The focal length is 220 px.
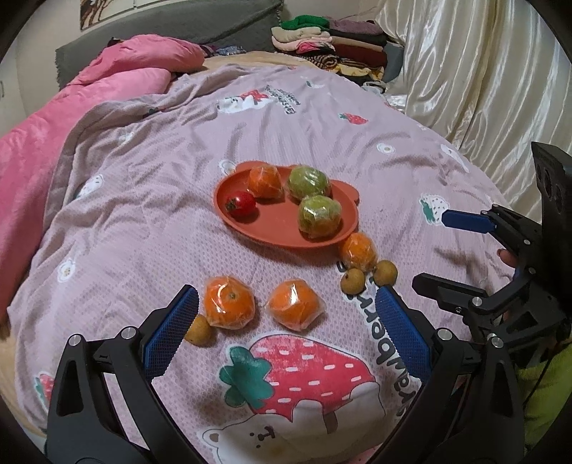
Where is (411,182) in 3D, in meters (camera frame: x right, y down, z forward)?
(0.193, -0.071, 0.293)

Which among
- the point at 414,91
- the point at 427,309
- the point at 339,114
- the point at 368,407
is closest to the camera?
the point at 368,407

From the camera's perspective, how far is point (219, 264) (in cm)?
19.6

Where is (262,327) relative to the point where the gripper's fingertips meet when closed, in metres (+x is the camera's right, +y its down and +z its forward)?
(-0.018, 0.047, 0.037)

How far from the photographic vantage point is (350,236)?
0.203 m

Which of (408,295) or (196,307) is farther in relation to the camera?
(408,295)

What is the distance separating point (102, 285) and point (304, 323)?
0.196m

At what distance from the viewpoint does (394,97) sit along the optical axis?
116.9cm

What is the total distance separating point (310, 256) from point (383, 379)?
13.7 centimetres

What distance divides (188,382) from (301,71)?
997 mm

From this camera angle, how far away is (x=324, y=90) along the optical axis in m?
0.566

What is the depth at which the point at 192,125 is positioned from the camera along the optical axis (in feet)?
1.144

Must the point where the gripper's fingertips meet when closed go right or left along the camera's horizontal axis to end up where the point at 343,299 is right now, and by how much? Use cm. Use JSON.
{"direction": "right", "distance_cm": 5.3}

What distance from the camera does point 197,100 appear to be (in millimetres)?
450

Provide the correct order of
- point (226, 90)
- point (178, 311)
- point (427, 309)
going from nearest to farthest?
point (178, 311) → point (427, 309) → point (226, 90)

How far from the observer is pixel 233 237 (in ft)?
0.709

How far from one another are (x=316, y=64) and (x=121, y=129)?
148.9 centimetres

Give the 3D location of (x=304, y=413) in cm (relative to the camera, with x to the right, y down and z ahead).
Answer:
(1.5, 14.3, 12.4)

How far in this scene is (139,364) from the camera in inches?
1.94

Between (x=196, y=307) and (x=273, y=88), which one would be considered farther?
(x=273, y=88)

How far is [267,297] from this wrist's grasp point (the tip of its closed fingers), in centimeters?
6.2

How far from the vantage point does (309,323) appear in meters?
0.160

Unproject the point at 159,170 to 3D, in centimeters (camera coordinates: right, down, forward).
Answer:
(-16.7, -7.7, 25.1)

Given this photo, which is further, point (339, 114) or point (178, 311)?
point (339, 114)

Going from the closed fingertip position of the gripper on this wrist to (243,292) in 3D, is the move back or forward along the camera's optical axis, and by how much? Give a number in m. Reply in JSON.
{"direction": "forward", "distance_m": 0.031}

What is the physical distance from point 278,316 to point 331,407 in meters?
0.089

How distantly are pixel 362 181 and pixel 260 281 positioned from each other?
0.195 meters
